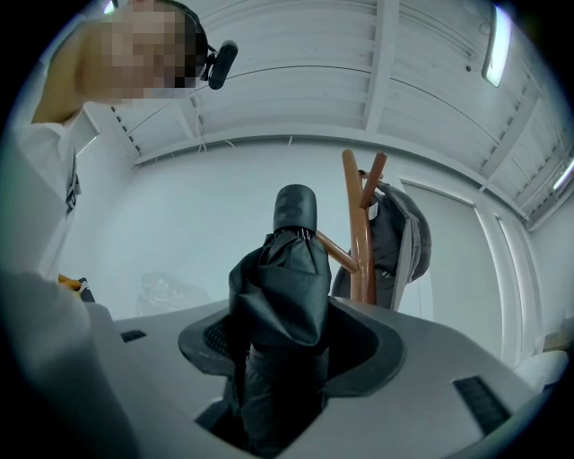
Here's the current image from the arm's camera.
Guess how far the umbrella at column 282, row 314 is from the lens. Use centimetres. 7.8 cm
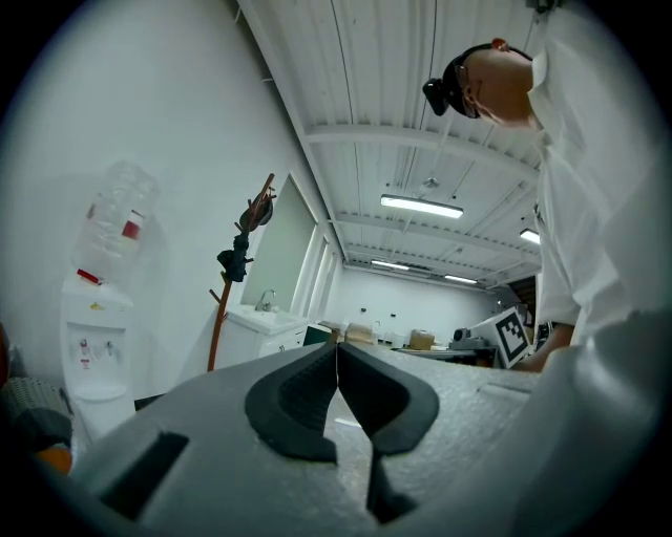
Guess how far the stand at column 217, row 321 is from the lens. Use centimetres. 67.1 cm
